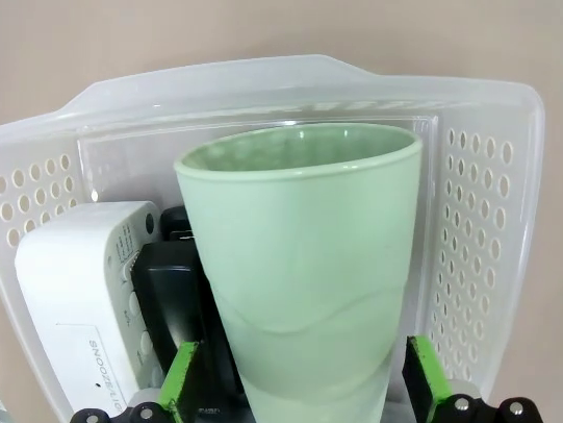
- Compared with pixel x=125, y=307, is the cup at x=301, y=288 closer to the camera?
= Yes.
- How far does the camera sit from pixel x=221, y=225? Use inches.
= 4.1
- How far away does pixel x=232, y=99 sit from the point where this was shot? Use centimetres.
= 10.8
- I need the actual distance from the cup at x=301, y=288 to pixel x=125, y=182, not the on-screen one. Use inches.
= 5.0
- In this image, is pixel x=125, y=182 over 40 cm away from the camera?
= No.
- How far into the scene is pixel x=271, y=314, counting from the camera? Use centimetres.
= 11.3
